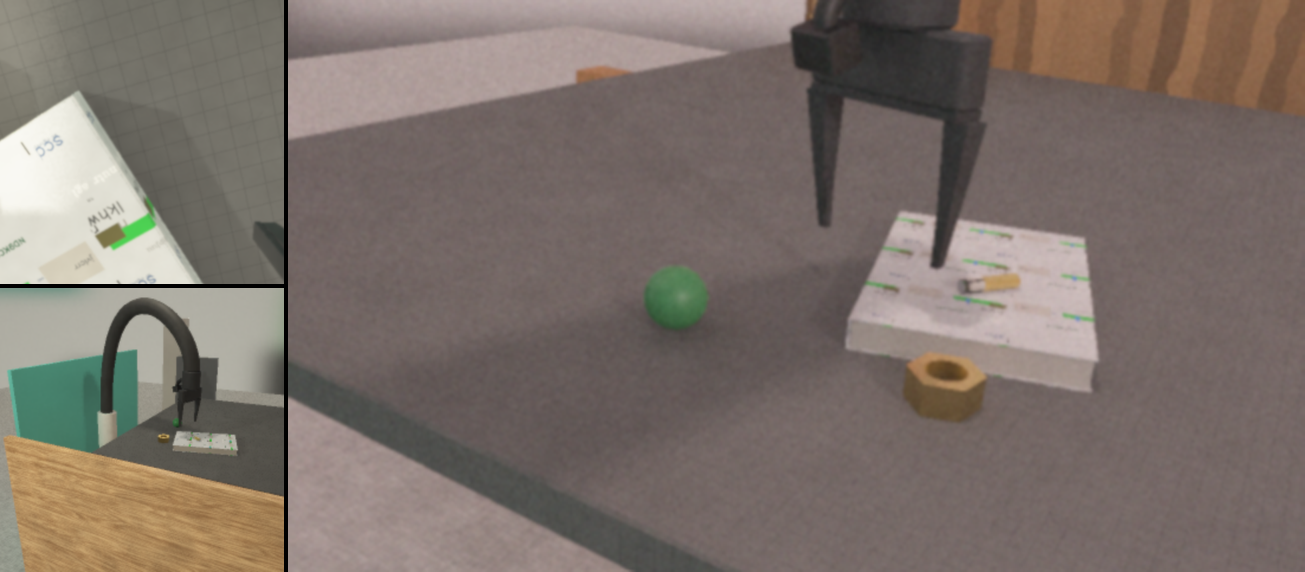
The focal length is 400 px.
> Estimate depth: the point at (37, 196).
15.4 cm
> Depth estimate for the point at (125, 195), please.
15.5 cm
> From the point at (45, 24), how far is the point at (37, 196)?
6.9 cm
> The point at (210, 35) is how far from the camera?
16.4 cm
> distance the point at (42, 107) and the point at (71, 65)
2.2 cm
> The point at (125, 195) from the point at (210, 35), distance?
7.3 cm
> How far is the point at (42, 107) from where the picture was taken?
16.7 cm
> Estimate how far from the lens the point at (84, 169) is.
15.2 cm
